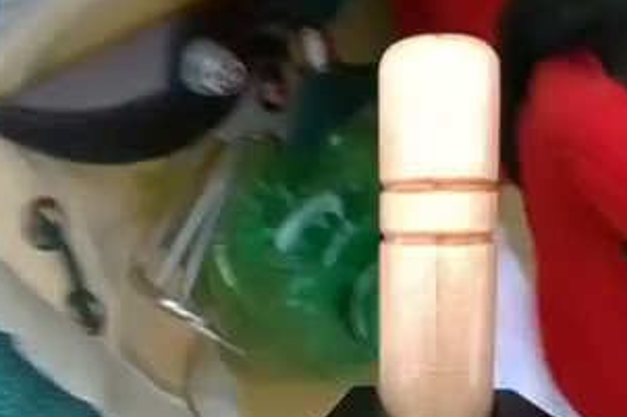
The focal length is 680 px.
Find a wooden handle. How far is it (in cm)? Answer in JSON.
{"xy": [441, 67], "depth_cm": 8.6}
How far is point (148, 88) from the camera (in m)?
0.137
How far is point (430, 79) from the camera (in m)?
0.086
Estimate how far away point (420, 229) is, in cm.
9.2
